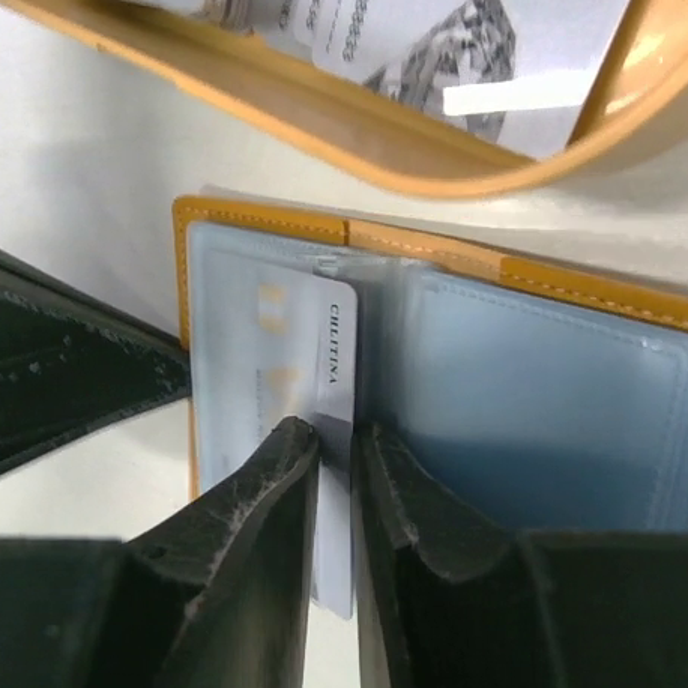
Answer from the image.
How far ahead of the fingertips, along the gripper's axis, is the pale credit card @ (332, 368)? ~1 centimeter
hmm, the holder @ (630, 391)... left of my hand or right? right
